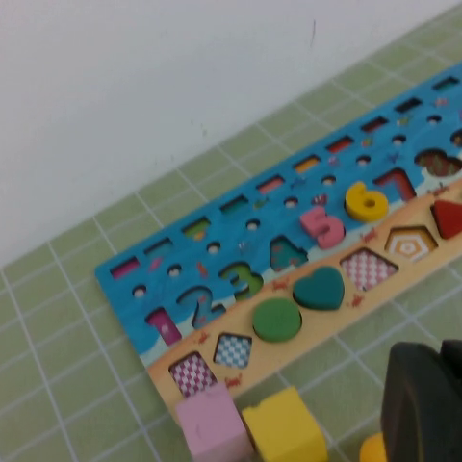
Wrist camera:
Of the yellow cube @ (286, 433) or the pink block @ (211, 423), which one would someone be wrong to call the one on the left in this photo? the yellow cube
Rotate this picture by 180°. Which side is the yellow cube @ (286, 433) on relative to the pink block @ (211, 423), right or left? left
